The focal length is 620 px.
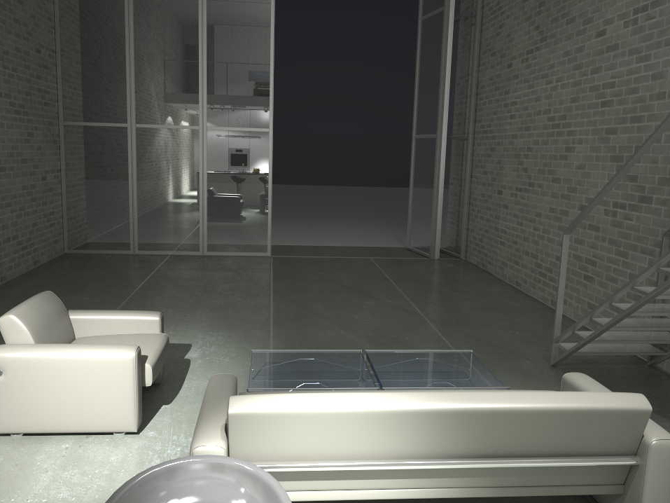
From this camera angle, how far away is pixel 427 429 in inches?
102

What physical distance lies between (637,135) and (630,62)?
704mm

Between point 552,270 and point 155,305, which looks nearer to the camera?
point 155,305

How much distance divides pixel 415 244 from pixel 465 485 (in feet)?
27.4

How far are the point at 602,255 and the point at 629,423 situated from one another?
3803mm

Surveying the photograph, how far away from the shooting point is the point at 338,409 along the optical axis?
8.23 feet

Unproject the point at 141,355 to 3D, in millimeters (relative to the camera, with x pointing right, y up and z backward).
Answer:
(-1207, -650, -3862)

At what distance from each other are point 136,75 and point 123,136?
3.13 feet

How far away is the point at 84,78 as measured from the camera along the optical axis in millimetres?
9362

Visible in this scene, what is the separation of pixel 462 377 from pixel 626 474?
54.6 inches

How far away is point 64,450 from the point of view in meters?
3.49

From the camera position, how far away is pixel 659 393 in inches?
183

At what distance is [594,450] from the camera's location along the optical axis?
2730mm

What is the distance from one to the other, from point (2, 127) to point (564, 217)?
6.69 meters

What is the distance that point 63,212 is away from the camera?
9.63 meters

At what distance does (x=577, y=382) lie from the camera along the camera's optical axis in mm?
3334

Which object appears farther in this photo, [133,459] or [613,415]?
[133,459]

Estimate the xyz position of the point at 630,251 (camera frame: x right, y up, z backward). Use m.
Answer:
(2.69, 0.00, -5.67)

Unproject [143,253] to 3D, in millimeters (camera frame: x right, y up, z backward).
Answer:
(-3041, -29, -9853)

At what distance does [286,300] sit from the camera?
7.17m

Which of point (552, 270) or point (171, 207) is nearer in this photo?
point (552, 270)

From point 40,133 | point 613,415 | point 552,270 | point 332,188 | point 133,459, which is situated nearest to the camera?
point 613,415

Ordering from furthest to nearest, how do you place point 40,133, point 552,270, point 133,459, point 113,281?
point 40,133, point 113,281, point 552,270, point 133,459
